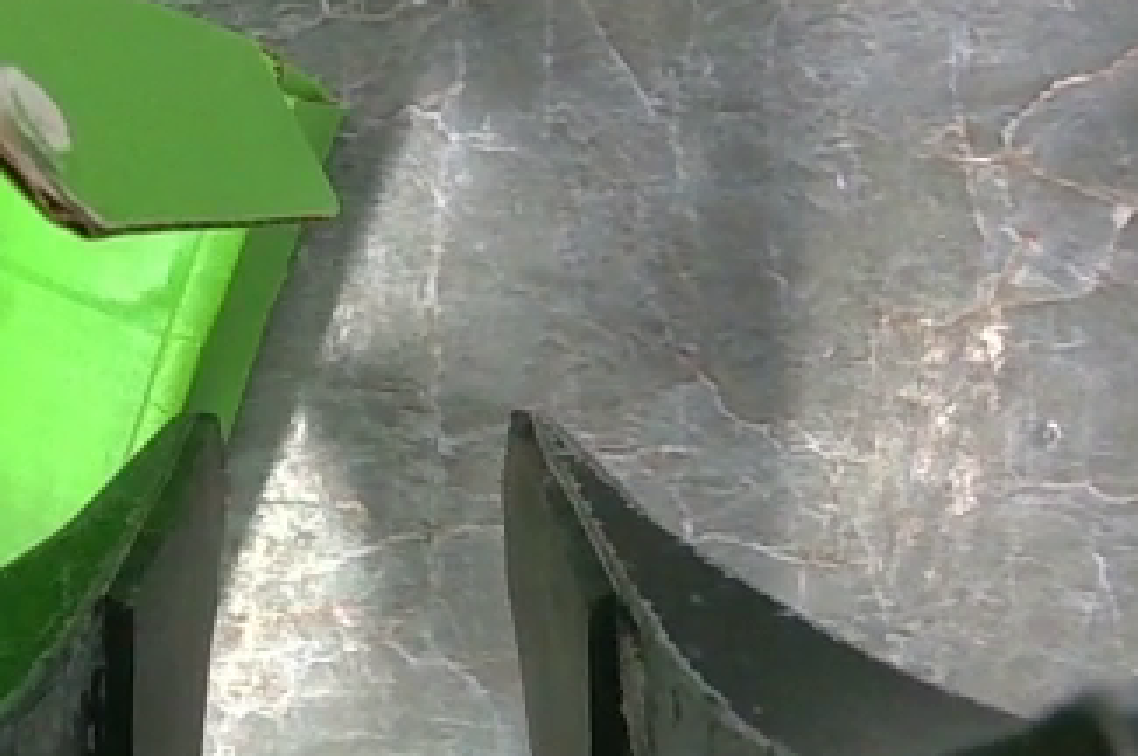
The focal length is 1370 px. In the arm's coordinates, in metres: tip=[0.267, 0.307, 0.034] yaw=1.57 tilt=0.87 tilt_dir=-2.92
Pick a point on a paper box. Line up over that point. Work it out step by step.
Paper box: pixel (47, 159)
Spot straight below the gripper: (401, 426)
Gap right in the picture ≈ -0.012 m
Gap up in the picture ≈ 0.030 m
Picture right, in the arm's axes = (cos(yaw), sin(yaw)) = (cos(1.57), sin(1.57)) = (0.001, 1.000)
Picture up, in the arm's axes = (-sin(yaw), cos(yaw)) = (-1.000, 0.001)
Move = gap right × picture right + gap up × picture up = -0.012 × (0.001, 1.000) + 0.030 × (-1.000, 0.001) = (-0.030, -0.012) m
New position = tip + move = (0.267, 0.307) + (-0.030, -0.012) = (0.237, 0.295) m
Length of the move = √((-0.030)² + (-0.012)²) = 0.032 m
Lined up before the move (within 0.02 m)? 0.032 ≥ 0.02, so no
